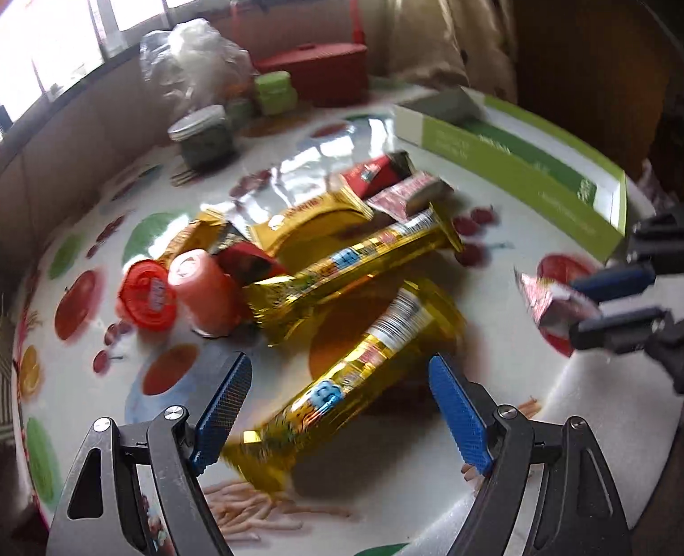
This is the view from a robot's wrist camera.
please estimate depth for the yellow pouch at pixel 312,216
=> 6.8 inches
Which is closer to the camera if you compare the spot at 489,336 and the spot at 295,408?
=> The spot at 295,408
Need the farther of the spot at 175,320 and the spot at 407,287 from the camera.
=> The spot at 175,320
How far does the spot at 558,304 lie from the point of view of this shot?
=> 3.6 inches
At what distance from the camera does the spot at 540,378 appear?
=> 4.6 inches
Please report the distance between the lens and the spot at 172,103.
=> 11.5 inches
